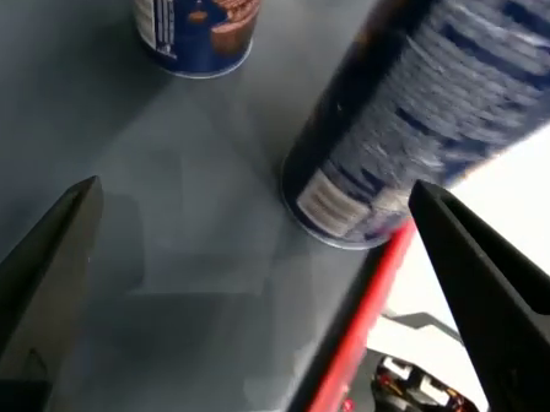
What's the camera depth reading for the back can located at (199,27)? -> approximately 18.7 cm
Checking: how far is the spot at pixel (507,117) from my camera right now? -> approximately 11.0 cm
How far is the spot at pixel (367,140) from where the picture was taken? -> approximately 13.3 cm
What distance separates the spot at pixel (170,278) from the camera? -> approximately 17.6 cm
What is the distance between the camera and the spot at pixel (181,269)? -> approximately 17.9 cm
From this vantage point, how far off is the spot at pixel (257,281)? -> approximately 18.4 cm
